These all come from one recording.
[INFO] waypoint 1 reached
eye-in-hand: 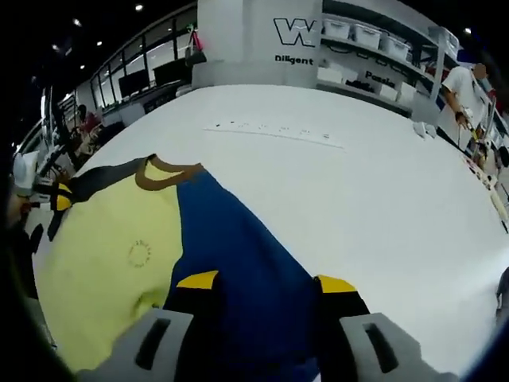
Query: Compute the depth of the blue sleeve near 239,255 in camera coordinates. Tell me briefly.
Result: Close to 139mm.
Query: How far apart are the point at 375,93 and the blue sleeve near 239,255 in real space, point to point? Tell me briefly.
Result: Just about 2148mm.
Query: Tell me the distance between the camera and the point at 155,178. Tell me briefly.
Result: 214mm, roughly.
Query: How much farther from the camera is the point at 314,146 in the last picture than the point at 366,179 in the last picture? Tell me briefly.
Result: About 56mm.
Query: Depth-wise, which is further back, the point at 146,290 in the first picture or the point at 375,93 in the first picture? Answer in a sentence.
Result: The point at 375,93 in the first picture sits farther back.
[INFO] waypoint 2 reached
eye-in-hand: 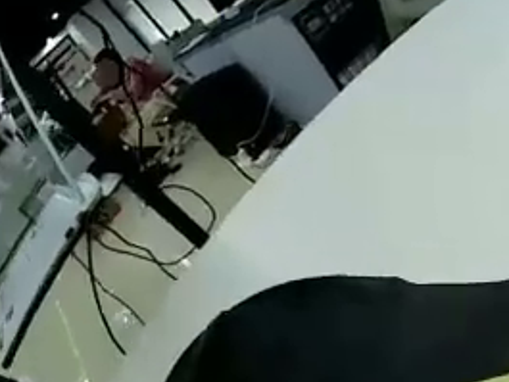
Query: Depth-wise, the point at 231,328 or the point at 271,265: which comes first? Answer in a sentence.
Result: I'd say the point at 231,328.
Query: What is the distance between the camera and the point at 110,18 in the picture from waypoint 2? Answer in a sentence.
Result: The depth is 5847mm.
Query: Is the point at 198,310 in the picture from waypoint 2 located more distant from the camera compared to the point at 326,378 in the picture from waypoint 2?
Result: yes
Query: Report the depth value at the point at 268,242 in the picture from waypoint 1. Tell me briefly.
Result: Maybe 145mm.
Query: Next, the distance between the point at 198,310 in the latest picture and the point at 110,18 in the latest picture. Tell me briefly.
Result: 6635mm or so.
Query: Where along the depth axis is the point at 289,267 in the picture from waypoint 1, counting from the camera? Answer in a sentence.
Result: It's about 124mm away.
